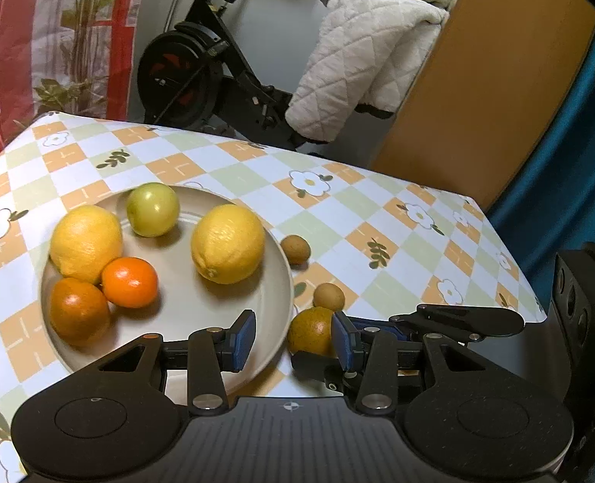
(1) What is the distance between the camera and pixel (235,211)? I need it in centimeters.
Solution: 20.5
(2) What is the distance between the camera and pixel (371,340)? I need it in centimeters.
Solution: 10.7
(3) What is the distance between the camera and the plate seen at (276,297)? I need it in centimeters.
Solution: 21.4
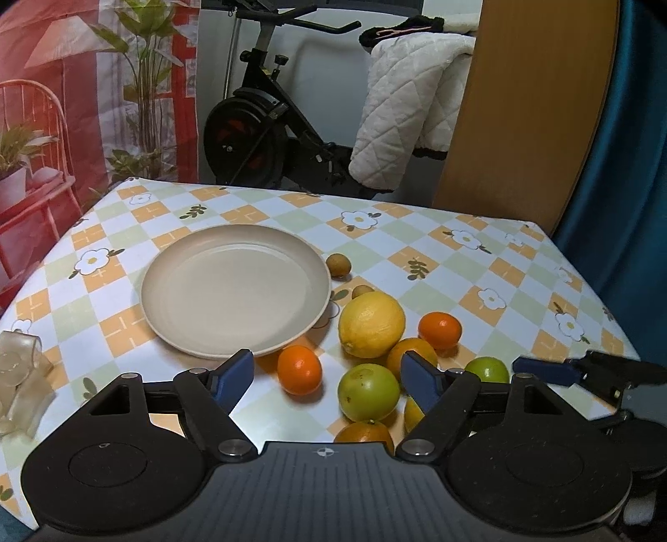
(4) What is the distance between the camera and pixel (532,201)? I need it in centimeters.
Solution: 58.5
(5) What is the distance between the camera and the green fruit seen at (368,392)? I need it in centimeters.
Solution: 21.2
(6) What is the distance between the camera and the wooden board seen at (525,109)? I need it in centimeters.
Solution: 47.8
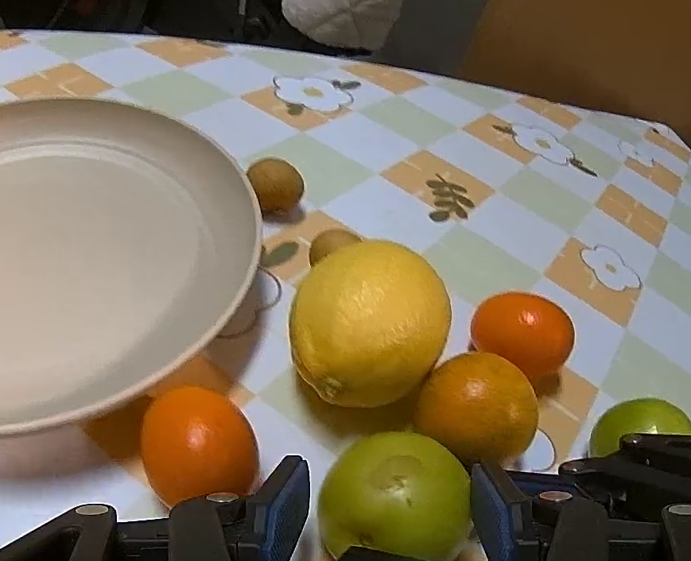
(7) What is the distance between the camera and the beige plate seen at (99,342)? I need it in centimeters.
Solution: 20.5
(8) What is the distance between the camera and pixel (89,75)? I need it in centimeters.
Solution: 35.3
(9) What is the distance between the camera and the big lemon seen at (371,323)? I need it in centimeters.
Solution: 19.3
